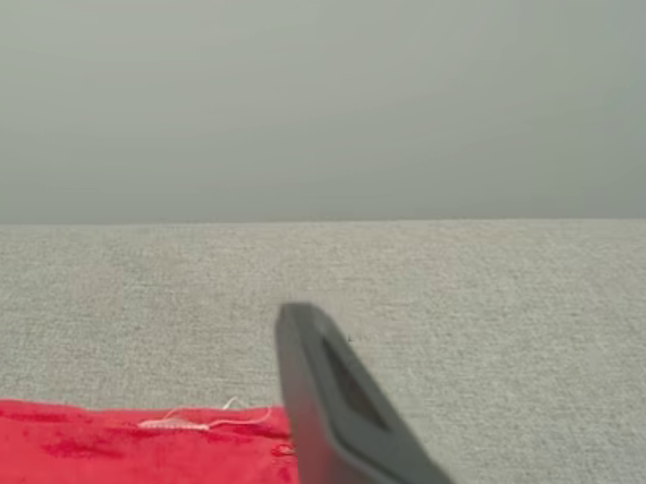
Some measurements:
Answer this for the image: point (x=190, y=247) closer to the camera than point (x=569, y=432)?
no

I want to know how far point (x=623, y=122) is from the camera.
about 652 millimeters

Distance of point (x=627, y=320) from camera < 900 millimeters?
yes

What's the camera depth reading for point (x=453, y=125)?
about 642 millimeters

